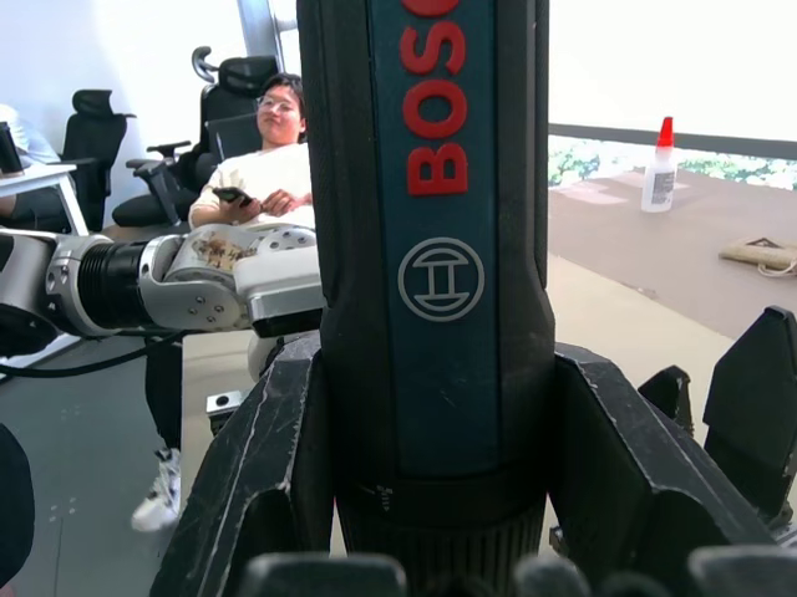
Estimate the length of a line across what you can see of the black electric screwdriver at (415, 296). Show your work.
True span ≈ 3.2 cm
Opposite edges: (327, 298), (545, 294)
Span in pixels = √((545 − 327)² + (298 − 294)²) = 218 px
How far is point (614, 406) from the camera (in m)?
0.065
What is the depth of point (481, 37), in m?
0.061
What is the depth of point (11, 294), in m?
0.279
